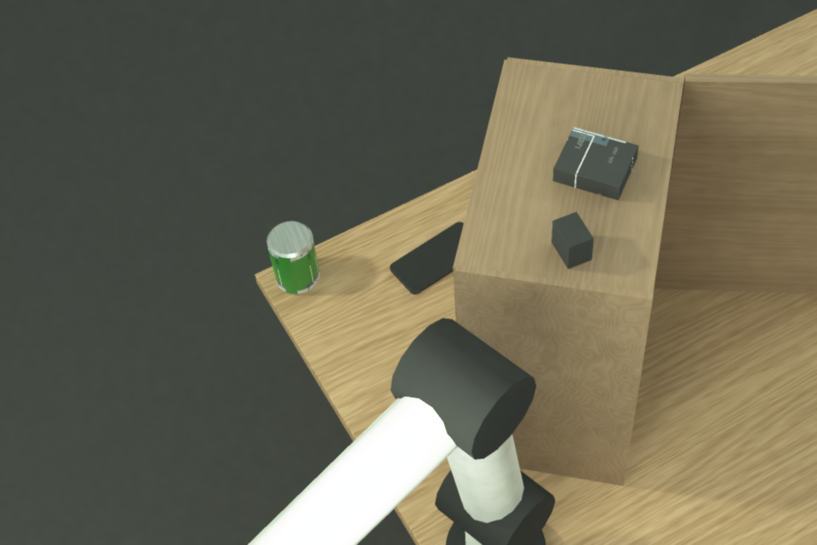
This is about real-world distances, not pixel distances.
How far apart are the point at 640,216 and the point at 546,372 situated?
9.97 inches

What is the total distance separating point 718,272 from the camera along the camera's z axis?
2.153 metres

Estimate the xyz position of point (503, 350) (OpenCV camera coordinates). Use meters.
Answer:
(0.124, 0.102, 1.773)

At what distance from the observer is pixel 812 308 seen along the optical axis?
2167 millimetres

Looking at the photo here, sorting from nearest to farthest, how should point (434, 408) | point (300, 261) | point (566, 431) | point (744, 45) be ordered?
point (434, 408) < point (566, 431) < point (300, 261) < point (744, 45)

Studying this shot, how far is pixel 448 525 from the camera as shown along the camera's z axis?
198.5 cm

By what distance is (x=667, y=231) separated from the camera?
2.078m

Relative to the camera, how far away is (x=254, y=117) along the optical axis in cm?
359.3

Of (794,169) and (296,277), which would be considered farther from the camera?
(296,277)

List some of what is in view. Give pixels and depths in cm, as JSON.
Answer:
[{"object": "phone", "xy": [428, 261], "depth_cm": 225.6}, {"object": "block", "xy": [572, 240], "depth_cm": 161.2}]

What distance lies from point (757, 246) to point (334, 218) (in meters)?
1.478

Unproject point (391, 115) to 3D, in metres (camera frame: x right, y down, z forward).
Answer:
(-0.044, -0.413, 3.567)

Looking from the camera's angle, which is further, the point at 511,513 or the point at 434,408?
the point at 511,513

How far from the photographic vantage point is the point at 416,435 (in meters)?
1.460

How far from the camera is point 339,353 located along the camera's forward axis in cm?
216.9

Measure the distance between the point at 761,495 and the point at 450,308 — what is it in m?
0.567

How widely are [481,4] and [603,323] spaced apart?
7.441ft

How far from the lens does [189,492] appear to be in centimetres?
295.9
